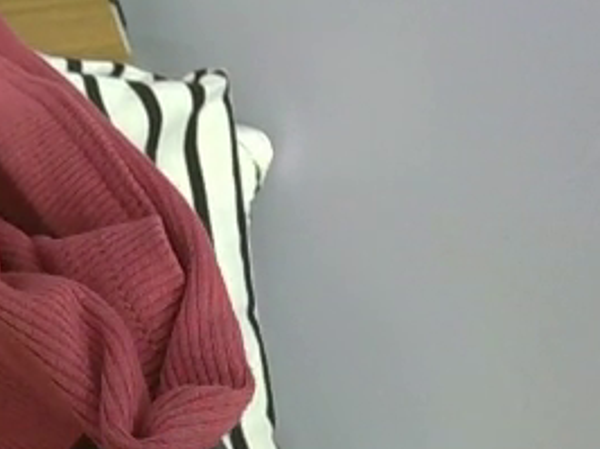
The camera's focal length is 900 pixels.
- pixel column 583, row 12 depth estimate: 10.0 in
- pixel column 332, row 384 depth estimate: 13.7 in
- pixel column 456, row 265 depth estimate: 11.8 in
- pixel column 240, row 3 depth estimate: 13.2 in
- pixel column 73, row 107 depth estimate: 6.1 in
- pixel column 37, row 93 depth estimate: 6.1 in
